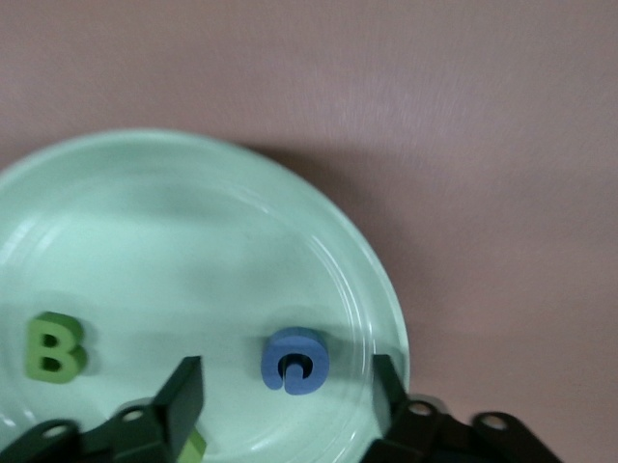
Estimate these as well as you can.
Input: To get the green letter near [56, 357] over to the pale green plate near [179, 243], would it have to go right or left in the image?
Output: Right.
Input: The green letter doesn't move. Which direction in the frame, up or down, does the pale green plate near [179, 243] have to travel to reach it?
Output: Down.
